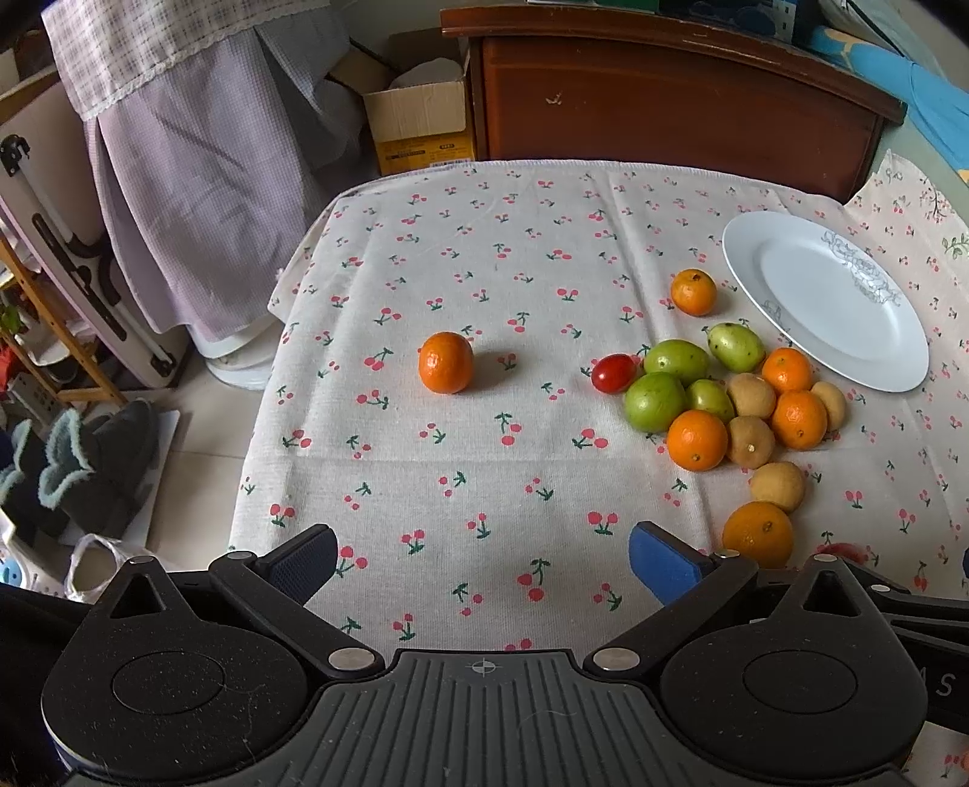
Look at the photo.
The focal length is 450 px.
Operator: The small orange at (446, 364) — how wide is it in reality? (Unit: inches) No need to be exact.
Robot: 1 in.
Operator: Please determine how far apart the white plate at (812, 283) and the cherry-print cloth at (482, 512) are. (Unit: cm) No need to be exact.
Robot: 31 cm.
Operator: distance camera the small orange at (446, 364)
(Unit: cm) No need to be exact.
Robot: 22 cm.
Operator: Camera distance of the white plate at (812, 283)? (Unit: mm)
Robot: 282 mm.
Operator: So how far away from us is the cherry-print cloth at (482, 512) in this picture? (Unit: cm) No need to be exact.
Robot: 20 cm.
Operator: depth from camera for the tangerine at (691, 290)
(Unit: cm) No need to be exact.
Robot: 26 cm.
